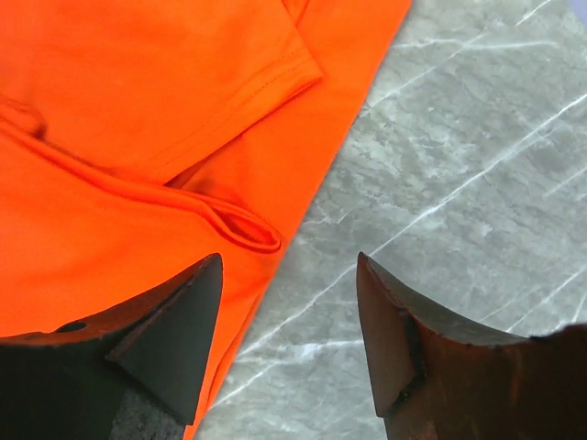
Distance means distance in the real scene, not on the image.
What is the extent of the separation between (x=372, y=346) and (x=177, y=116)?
0.490ft

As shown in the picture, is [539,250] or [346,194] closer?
[346,194]

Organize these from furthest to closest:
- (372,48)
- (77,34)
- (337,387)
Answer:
(337,387), (372,48), (77,34)

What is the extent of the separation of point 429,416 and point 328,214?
0.16 metres

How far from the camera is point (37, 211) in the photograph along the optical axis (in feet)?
0.61

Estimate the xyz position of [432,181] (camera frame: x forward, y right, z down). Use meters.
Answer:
(0.228, 0.083, -0.024)

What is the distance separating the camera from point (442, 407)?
62 mm

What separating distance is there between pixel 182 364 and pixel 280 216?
12.1 cm

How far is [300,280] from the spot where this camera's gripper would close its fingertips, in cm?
8.3

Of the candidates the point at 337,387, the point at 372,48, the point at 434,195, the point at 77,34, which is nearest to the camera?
the point at 77,34

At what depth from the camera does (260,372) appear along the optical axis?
9.42 inches

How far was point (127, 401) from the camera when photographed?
0.07 meters

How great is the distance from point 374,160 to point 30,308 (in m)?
0.21

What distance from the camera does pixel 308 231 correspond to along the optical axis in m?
0.22

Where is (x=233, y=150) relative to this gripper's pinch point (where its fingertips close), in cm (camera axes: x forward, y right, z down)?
(5.1, -3.2, -5.6)

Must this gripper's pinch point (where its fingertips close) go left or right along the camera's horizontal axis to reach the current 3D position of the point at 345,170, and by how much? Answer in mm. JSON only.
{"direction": "right", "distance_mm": 32}

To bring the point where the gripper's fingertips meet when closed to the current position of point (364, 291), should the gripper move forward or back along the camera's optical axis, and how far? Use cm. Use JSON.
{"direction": "back", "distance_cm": 2.1}

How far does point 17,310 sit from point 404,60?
0.852ft

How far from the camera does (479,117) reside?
22.4 cm

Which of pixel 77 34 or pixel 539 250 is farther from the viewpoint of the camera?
pixel 539 250

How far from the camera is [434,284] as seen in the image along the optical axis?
245mm

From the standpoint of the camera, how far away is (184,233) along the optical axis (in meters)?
0.20

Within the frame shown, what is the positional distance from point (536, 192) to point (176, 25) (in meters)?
0.24

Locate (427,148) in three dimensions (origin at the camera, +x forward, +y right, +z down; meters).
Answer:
(0.223, 0.079, -0.043)

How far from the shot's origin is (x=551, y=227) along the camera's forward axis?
249 mm

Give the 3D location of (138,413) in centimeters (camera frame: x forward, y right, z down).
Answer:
(7.5, -3.4, 4.1)

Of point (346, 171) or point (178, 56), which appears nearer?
point (178, 56)
